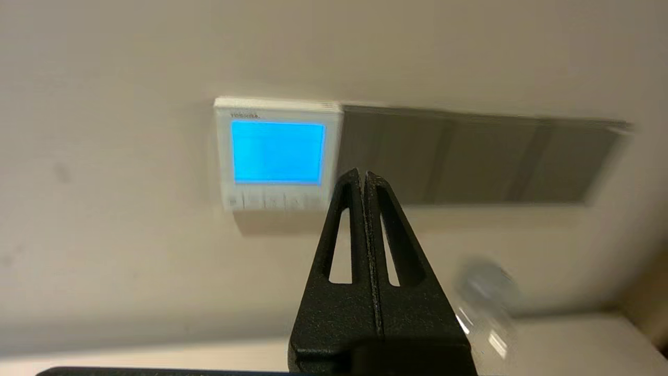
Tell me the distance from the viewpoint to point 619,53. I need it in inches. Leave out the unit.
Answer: 10.1
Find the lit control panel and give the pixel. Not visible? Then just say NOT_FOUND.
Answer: 276,153
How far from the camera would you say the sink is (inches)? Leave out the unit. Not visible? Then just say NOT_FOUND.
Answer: NOT_FOUND
